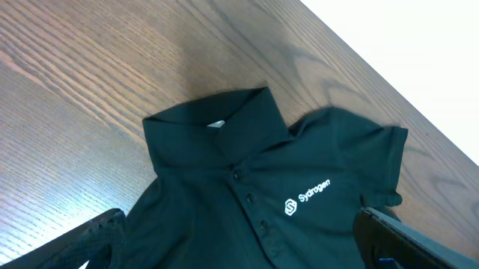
<question>If a vertical line swept across the image from right to left, which would it hit last: the sleeve near <370, 143> or the collar near <253, 130>?</question>
<answer>the collar</answer>
<question>If the collar near <253, 130> were turned to face the sleeve near <370, 143>, would it be facing to the left or right in the photo?</question>
<answer>right</answer>
